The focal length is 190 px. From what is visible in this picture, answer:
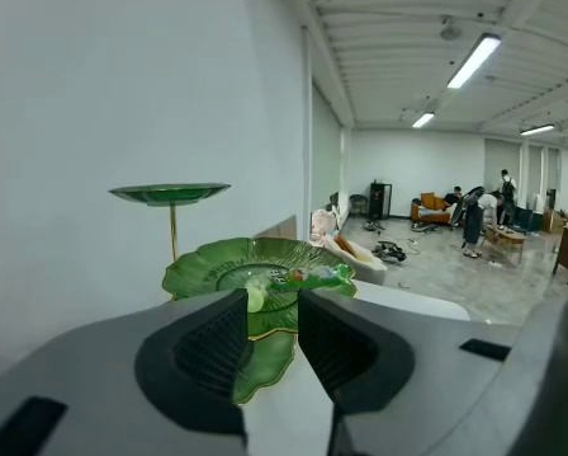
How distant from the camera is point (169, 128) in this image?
439mm

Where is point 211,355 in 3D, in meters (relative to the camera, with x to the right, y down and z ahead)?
(-0.030, 0.055, 0.073)

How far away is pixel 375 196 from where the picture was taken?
16.295ft

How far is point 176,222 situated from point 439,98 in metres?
4.47

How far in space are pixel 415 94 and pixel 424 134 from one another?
2.00 metres

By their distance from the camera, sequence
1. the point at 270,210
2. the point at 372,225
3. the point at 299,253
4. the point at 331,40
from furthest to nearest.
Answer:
the point at 372,225 → the point at 331,40 → the point at 270,210 → the point at 299,253

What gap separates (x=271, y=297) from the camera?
0.598ft

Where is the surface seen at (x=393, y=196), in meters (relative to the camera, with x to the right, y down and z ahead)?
(3.007, -0.792, 4.836)

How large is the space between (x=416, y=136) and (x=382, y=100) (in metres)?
1.94

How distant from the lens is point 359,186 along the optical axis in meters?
5.11

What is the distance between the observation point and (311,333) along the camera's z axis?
0.305 ft

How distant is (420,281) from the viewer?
7.341ft

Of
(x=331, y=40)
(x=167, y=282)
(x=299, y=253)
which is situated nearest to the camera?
(x=167, y=282)

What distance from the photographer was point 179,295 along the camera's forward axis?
0.16 m

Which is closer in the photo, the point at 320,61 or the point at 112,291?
the point at 112,291

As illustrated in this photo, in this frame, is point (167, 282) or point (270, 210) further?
point (270, 210)

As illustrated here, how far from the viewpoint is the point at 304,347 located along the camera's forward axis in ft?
0.33

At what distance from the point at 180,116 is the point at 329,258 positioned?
0.56 metres

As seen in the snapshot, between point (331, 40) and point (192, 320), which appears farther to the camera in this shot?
point (331, 40)

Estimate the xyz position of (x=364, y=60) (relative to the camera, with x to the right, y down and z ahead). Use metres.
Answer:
(1.139, -2.195, 1.891)

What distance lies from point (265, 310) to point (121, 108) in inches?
20.40

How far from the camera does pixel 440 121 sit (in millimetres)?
3497

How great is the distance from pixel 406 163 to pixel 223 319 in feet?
18.95
